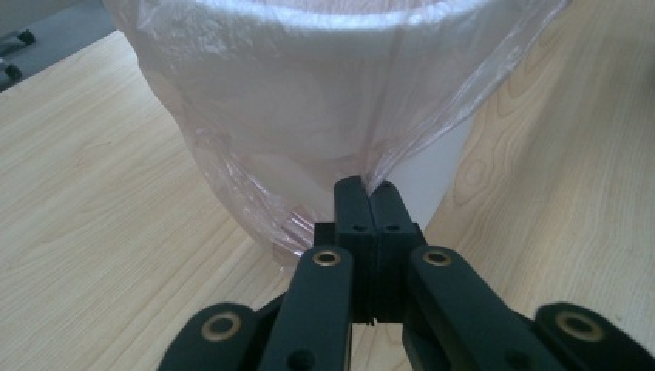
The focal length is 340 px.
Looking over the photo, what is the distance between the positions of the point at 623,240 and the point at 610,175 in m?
0.052

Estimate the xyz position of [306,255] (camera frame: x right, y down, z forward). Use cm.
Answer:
(-0.4, 1.5, 7.3)

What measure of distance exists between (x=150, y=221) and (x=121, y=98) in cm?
17.0

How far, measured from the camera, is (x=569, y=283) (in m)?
0.183

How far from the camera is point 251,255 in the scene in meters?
0.213

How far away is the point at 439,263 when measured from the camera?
71mm

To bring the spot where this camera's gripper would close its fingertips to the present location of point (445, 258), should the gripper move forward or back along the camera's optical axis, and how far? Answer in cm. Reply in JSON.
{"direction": "back", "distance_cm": 4.1}

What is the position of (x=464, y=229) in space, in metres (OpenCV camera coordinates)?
(0.086, 0.028, 0.209)

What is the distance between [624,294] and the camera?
0.580 feet

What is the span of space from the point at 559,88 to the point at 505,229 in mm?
161

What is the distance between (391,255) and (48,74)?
465 millimetres

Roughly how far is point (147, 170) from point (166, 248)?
79mm

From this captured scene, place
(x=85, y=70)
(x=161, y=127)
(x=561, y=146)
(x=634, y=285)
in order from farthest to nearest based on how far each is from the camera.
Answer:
(x=85, y=70)
(x=161, y=127)
(x=561, y=146)
(x=634, y=285)

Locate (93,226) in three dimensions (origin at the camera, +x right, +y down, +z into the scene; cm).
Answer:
(-16.8, 3.0, 23.9)

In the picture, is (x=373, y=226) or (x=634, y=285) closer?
(x=373, y=226)

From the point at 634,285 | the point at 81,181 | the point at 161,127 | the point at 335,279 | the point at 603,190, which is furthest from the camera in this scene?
the point at 161,127

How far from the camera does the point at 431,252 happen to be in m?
0.074

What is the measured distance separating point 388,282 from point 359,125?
0.150 ft

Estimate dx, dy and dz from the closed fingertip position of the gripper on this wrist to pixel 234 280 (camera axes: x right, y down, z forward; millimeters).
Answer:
(-67, 52, 91)

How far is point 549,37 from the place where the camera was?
1.091 ft

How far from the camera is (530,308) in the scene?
6.98 inches

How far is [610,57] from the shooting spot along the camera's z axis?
305mm

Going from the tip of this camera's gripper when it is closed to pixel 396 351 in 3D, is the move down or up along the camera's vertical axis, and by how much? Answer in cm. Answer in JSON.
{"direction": "down", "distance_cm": 7.9}

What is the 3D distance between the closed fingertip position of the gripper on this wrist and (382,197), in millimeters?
15

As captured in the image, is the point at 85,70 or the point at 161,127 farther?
the point at 85,70

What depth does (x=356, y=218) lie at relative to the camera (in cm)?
8.6
